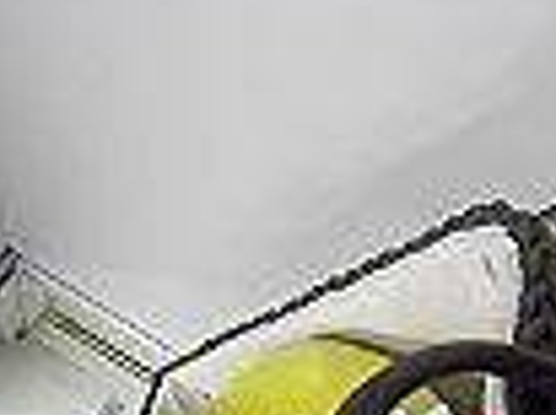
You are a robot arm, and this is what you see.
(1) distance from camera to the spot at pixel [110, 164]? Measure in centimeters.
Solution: 82.3 centimeters.
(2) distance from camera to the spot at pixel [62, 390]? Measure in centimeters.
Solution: 254.1 centimeters.
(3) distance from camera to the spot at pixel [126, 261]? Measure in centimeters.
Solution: 113.3 centimeters.
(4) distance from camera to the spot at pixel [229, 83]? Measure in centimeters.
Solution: 56.9 centimeters.
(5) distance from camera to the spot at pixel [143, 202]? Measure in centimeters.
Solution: 87.8 centimeters.
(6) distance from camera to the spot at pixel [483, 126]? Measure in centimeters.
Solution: 47.6 centimeters.
